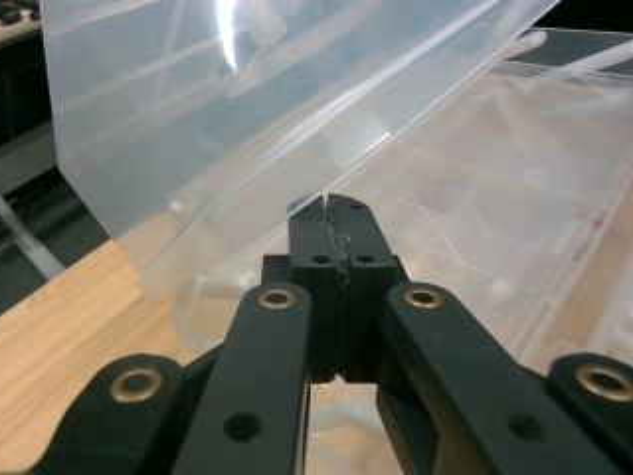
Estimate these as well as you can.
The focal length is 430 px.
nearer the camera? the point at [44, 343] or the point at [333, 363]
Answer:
The point at [333, 363].
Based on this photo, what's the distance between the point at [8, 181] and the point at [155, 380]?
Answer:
170.9 cm.
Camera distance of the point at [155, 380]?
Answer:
6.0 cm.
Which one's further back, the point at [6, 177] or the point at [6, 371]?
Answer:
The point at [6, 177].
